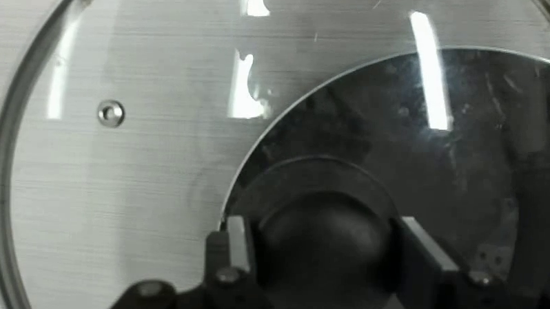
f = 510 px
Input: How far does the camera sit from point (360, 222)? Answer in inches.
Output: It's roughly 6.1 inches from the lens.
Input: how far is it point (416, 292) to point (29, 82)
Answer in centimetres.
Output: Close to 15.6 centimetres.
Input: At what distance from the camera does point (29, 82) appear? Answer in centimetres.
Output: Point (29, 82) sits about 18.9 centimetres away.
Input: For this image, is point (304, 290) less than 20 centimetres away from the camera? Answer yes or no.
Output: yes
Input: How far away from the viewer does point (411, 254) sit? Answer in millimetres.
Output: Close to 151 millimetres.
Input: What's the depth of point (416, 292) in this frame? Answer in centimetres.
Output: Point (416, 292) sits about 14.7 centimetres away.
